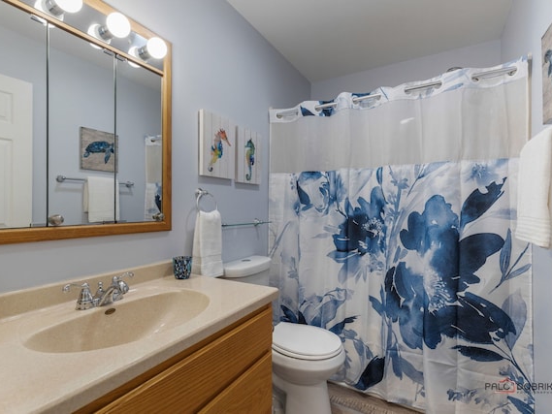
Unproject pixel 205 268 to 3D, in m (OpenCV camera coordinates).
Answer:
(-0.36, 0.31, 1.42)

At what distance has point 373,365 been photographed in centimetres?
190

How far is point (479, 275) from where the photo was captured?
1.61 m

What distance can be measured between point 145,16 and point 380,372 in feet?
7.89

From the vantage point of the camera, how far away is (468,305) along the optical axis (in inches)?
64.4

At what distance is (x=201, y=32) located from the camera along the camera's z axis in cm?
156

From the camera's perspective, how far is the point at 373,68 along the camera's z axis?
103 inches

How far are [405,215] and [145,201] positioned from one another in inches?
59.7

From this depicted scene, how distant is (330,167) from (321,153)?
4.9 inches

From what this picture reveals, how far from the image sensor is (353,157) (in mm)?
1996

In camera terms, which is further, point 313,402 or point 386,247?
point 386,247

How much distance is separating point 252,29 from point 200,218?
57.2 inches

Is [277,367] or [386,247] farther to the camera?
[386,247]

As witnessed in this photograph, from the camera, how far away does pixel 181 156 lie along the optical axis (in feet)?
4.72

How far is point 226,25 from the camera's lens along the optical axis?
175 cm

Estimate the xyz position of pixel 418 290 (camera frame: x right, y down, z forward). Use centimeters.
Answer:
(87, 51, 177)

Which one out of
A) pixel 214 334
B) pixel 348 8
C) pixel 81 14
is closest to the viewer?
pixel 214 334

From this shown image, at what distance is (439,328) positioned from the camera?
169 centimetres

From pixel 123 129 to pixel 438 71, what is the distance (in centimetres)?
245

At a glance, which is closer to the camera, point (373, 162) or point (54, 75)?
point (54, 75)

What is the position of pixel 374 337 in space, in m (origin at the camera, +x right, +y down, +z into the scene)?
(0.65, 0.87, 1.90)

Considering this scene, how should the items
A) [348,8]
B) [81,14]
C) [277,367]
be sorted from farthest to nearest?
[348,8] > [277,367] > [81,14]

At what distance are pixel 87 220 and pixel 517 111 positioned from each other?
84.1 inches
